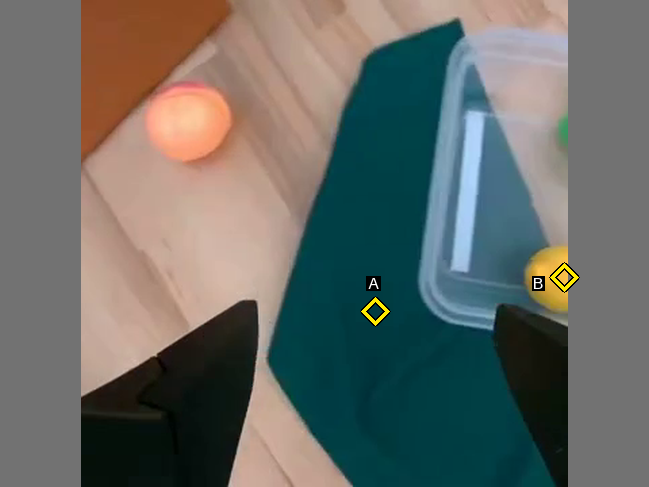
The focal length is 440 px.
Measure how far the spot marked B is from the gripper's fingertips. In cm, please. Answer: 20.6 cm
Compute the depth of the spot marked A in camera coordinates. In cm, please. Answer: 31.0 cm
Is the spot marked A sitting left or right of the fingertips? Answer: right
